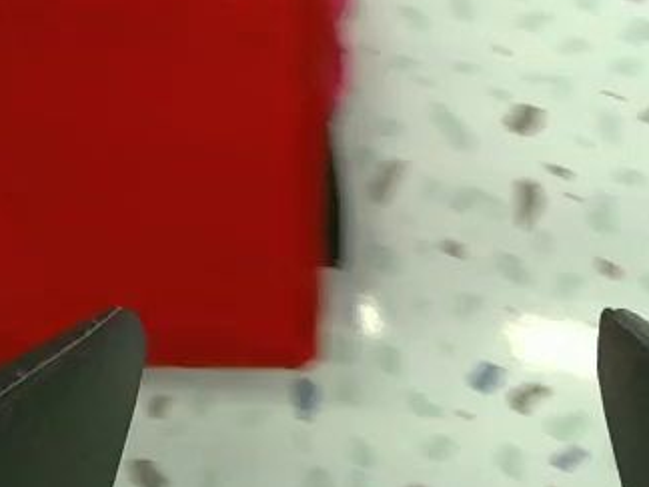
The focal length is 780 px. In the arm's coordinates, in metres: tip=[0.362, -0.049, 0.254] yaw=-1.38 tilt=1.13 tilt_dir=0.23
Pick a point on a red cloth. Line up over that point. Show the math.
Red cloth: at (33, 153)
Where the gripper would land: (426, 392)
Offset right in the image ≈ -0.167 m
Offset up in the image ≈ 0.099 m
Image right, in the arm's axes = (cos(yaw), sin(yaw)) = (cos(-1.38), sin(-1.38)) = (0.190, -0.982)
Image up, in the arm's axes = (-sin(yaw), cos(yaw)) = (0.982, 0.190)
Move = offset right · image right + offset up · image up = -0.167 · (0.190, -0.982) + 0.099 · (0.982, 0.190) = (0.065, 0.183) m
New position = tip + move = (0.362, -0.049) + (0.065, 0.183) = (0.427, 0.134) m
Length of the move = √(0.065² + 0.183²) = 0.194 m
Lined up before the move (within 0.02 m)? 0.194 ≥ 0.02, so no
